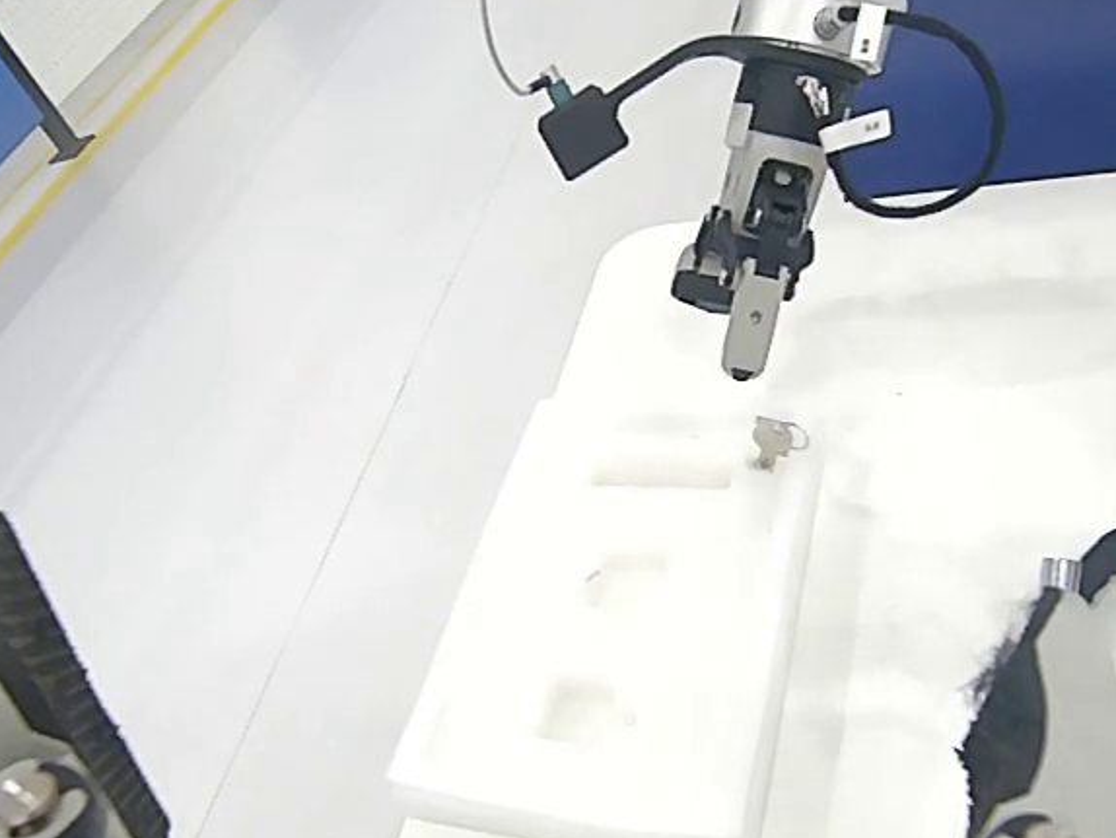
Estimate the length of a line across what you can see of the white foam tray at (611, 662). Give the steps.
Actual span: about 20.4 cm
Edge pixels: (458, 598), (787, 657)
Apparent span = sqrt((787 - 458)^2 + (657 - 598)^2) = 334 px
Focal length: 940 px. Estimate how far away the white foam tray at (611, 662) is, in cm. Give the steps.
Depth = focal length * actual span / apparent span = 940 * 20.4 / 334 = 57.4 cm
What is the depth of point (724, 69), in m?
2.219
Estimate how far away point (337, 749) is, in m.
1.360
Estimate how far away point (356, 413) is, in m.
1.825
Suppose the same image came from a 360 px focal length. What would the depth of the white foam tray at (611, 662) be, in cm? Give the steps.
Depth = focal length * actual span / apparent span = 360 * 20.4 / 334 = 22.0 cm
